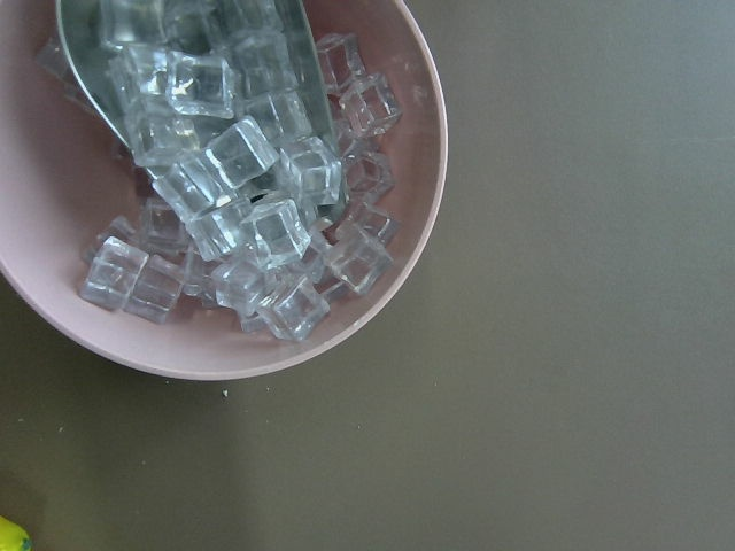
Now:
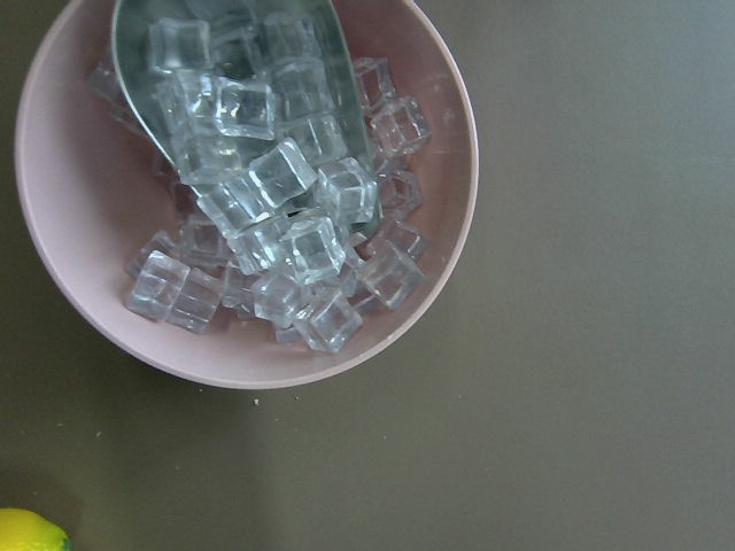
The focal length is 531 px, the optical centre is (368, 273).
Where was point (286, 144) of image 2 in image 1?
[245, 121]
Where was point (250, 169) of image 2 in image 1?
[207, 148]
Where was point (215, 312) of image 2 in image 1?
[176, 301]
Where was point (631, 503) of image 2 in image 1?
[608, 490]
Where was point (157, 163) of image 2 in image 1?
[116, 146]
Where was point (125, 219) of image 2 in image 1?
[81, 205]
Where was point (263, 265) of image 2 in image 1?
[223, 251]
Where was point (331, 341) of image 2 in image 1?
[296, 329]
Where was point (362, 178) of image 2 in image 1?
[326, 158]
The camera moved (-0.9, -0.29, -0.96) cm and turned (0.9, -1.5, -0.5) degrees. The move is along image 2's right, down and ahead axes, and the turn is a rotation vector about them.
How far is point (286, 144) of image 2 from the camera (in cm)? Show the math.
In image 1: (245, 121)
Lens distortion: small
Without the rotation = (245, 121) rotated by (-0.9, 1.5, 0.5) degrees = (261, 130)
Shift in x = 261 - 286 = -25 px
Pixels from centre = 261 - 368 = -107 px
Depth = (focal length * move right - pixels from centre * move ahead) / shift = (531 * (-0.9) - (-107) * (-0.96)) / (-25) = (-477.9 - 102.72) / (-25) = -580.62 / (-25) = 23.2 cm
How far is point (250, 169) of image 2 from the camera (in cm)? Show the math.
In image 1: (207, 148)
Lens distortion: small
Without the rotation = (207, 148) rotated by (-0.9, 1.5, 0.5) degrees = (224, 156)
Shift in x = 224 - 250 = -26 px
Pixels from centre = 224 - 368 = -144 px
Depth = (focal length * move right - pixels from centre * move ahead) / shift = (531 * (-0.9) - (-144) * (-0.96)) / (-26) = (-477.9 - 138.24) / (-26) = -616.14 / (-26) = 23.7 cm
